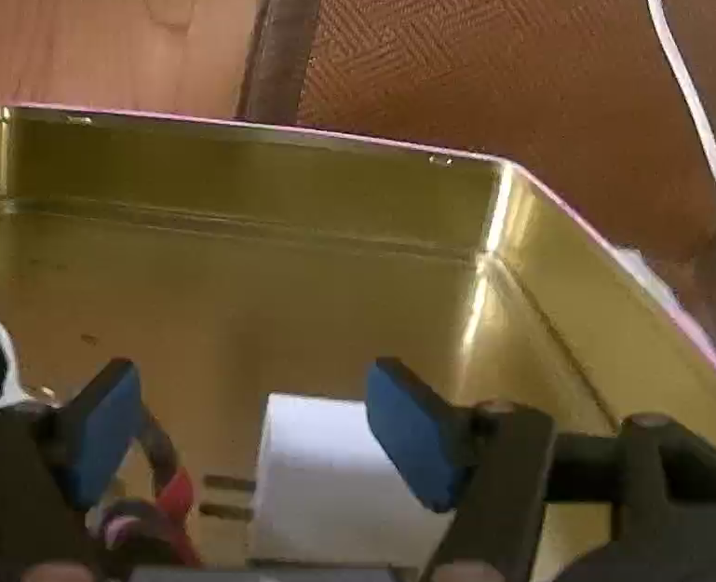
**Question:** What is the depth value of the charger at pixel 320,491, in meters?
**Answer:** 0.176 meters

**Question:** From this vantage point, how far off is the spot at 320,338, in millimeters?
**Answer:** 319 millimeters

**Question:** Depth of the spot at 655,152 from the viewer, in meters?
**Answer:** 0.424 meters

